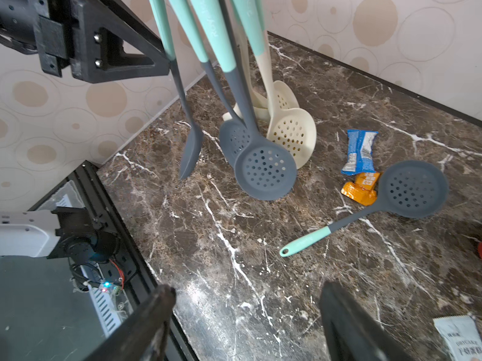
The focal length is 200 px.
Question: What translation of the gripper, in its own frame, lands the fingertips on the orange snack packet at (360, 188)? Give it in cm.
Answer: right: 23 centimetres; down: 12 centimetres; forward: 31 centimetres

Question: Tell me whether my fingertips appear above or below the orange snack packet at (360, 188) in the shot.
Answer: below

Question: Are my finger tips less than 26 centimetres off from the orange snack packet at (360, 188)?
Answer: no

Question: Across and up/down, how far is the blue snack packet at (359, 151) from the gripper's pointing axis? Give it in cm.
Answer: right: 23 centimetres; down: 6 centimetres

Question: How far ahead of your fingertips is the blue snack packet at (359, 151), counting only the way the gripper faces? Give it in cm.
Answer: 35 centimetres

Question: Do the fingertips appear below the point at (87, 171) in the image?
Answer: yes

